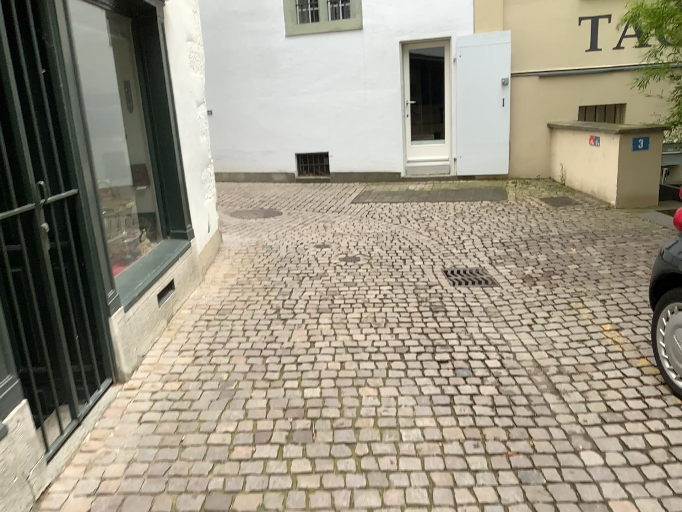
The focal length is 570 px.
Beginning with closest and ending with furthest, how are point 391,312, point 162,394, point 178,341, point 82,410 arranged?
point 82,410 < point 162,394 < point 178,341 < point 391,312

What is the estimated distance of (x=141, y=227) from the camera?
4695 mm

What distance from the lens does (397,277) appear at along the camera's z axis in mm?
4902

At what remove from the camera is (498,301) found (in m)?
4.24

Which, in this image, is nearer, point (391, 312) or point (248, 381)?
point (248, 381)

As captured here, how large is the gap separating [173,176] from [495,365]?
9.57 feet

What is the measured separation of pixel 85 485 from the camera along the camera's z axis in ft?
7.40

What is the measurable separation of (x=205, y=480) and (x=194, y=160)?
10.3 ft

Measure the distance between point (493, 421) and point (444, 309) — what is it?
5.00ft

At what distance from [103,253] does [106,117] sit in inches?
72.8

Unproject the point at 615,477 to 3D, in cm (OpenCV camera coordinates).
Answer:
(111, 87, 225)

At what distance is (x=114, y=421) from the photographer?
2.72 metres

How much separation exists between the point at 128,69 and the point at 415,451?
3593 mm

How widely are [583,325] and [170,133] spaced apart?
3.37 m

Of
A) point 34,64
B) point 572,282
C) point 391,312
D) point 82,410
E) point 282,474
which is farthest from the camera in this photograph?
point 572,282

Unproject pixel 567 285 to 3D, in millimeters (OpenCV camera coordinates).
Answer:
(1832, 229, 4488)

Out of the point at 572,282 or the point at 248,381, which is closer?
the point at 248,381

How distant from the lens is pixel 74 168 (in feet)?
9.27

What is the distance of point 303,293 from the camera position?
4559 millimetres

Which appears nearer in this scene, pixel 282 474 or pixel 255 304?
pixel 282 474

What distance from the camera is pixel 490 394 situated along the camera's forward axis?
9.50 feet

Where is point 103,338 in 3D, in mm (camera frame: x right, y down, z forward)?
(-1236, 440, 3041)

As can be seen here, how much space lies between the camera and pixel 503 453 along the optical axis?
7.92 feet
